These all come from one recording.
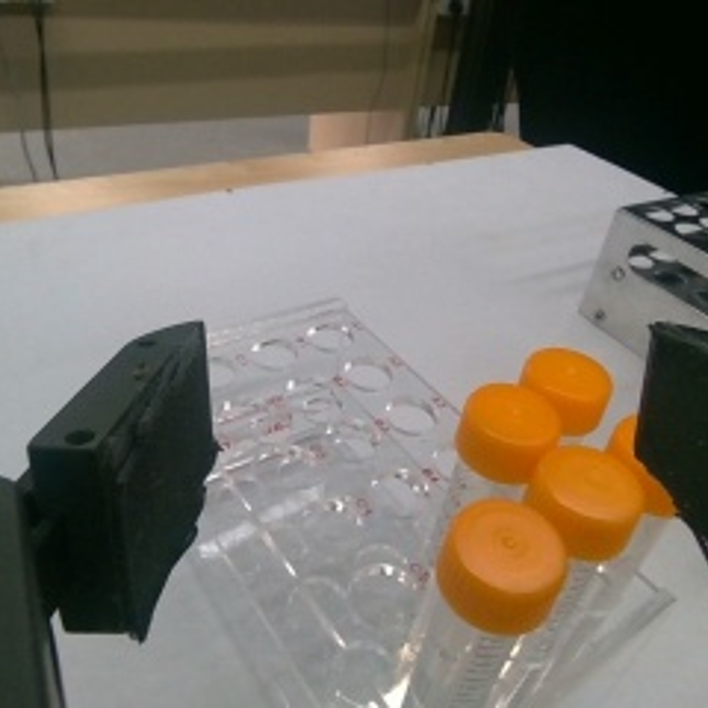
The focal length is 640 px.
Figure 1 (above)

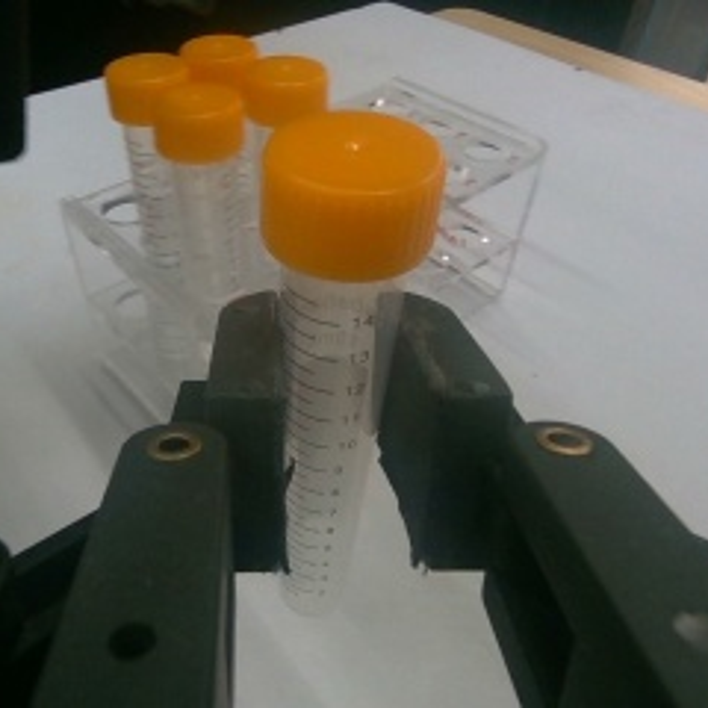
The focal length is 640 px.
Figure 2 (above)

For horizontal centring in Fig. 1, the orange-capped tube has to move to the left.
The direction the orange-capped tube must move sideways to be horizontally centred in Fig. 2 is right.
